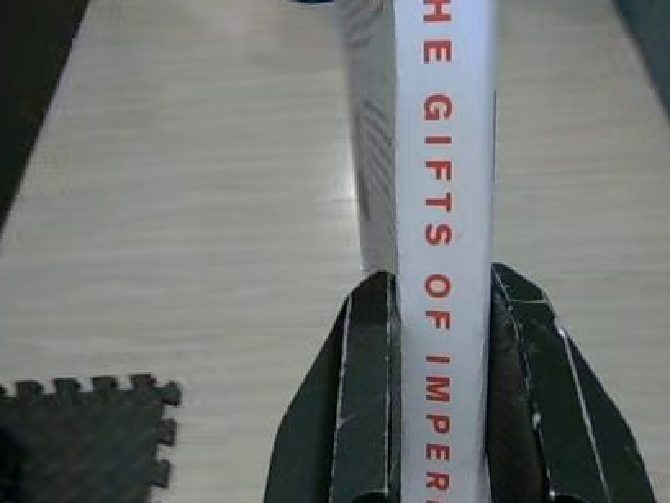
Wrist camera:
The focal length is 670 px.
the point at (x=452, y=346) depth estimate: 8.7 centimeters
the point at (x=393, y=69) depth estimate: 7.8 centimeters
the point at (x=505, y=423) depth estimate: 8.2 centimeters
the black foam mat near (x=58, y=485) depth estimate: 87.3 centimeters
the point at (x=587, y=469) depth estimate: 6.7 centimeters
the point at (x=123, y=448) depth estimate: 88.9 centimeters
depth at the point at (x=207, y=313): 99.8 centimeters
